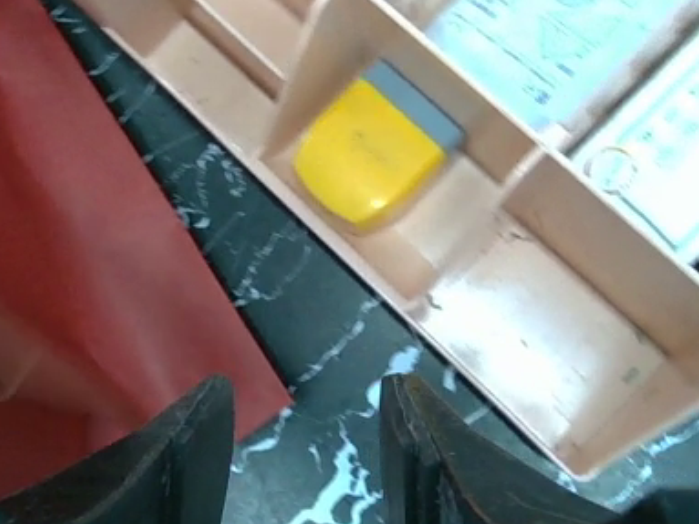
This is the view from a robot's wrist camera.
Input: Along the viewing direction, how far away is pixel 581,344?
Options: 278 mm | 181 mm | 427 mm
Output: 278 mm
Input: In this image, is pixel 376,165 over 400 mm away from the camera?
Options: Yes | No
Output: No
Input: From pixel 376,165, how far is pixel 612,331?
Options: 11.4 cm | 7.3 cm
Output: 11.4 cm
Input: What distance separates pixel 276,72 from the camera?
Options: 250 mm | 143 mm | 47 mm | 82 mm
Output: 250 mm
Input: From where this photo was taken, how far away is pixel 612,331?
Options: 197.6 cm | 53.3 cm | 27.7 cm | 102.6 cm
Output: 27.7 cm
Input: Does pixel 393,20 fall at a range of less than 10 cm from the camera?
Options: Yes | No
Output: No
